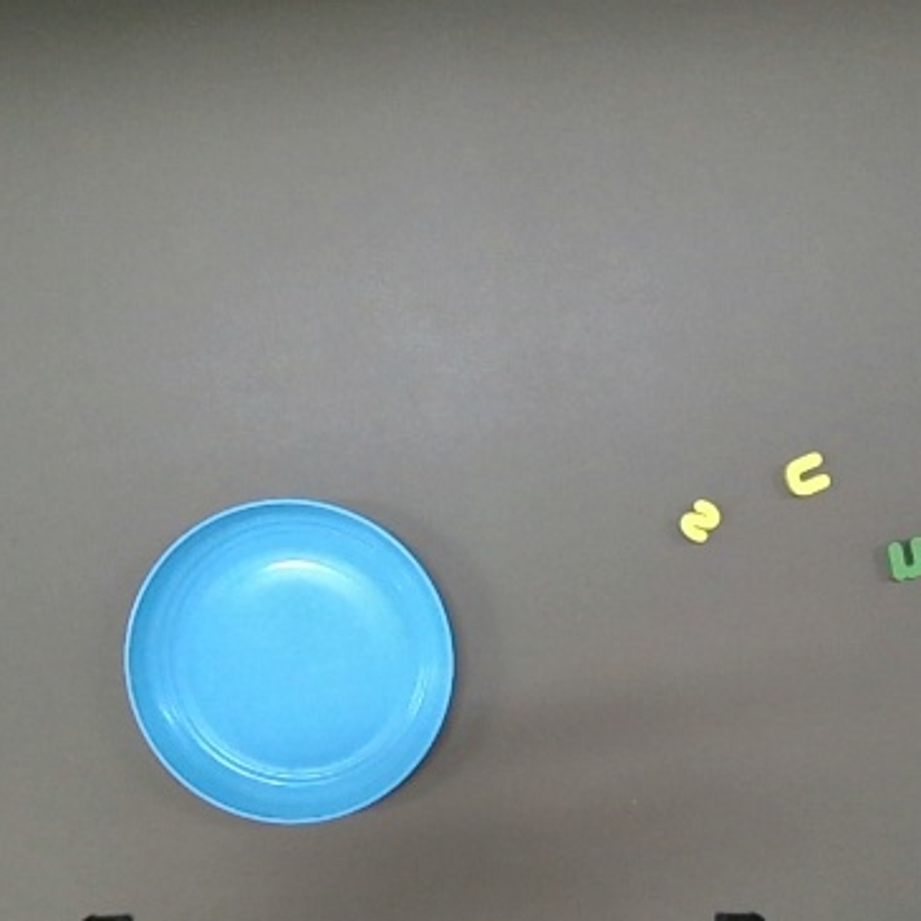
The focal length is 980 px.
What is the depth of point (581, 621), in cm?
61.4
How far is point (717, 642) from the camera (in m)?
0.615
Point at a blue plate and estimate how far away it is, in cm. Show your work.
Pixel: (288, 649)
Edge pixels: (127, 661), (452, 661)
Size in pixels = 452 − 127 = 325 px
Physical size ≈ 19.7 cm
Distance from the camera = focal length × physical size ÷ size in pixels = 980 × 19.7 ÷ 325 = 59.4 cm
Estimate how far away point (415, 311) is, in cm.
60.0
